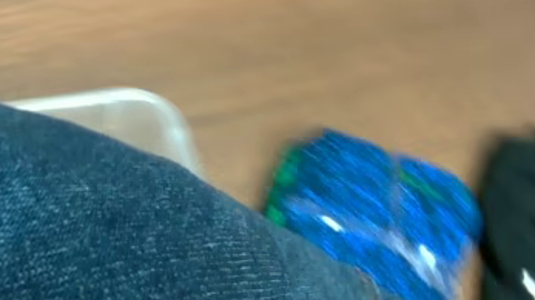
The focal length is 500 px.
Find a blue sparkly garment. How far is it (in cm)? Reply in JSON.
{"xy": [372, 203], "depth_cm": 37.8}
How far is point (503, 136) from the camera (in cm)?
52.4
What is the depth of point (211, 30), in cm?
47.3
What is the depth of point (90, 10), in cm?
44.5
